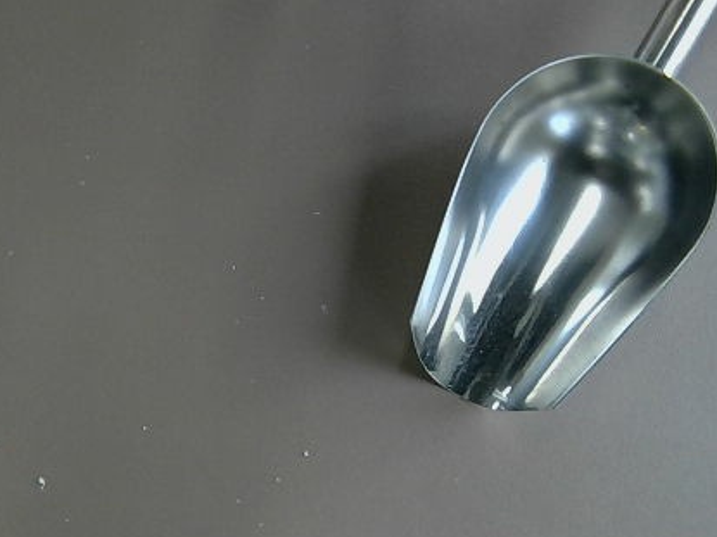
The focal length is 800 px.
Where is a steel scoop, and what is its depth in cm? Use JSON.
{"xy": [586, 190], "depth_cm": 33.6}
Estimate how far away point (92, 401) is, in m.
0.348
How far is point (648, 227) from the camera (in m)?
0.327
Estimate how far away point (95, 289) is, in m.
0.354
